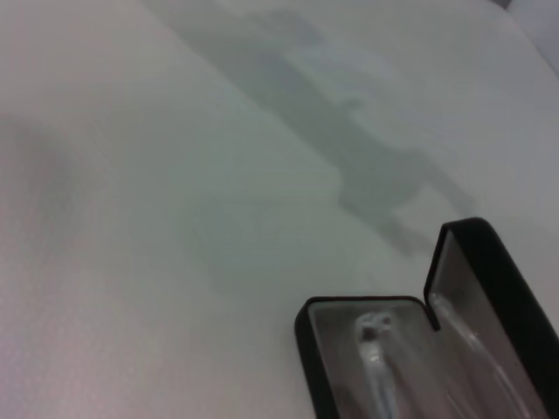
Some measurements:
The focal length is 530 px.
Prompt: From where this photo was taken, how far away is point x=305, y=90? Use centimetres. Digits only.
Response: 40.0

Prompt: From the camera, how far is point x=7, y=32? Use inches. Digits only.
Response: 12.4

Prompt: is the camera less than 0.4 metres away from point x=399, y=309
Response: yes

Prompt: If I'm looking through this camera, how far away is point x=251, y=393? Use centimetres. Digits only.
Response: 22.6

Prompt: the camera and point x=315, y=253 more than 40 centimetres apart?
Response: no

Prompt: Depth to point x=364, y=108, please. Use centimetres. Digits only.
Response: 41.2

